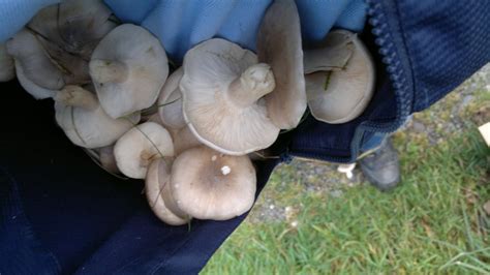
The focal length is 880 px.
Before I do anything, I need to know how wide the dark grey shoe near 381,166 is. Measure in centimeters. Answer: 9.4cm
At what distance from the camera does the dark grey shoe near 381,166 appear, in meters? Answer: 2.158m
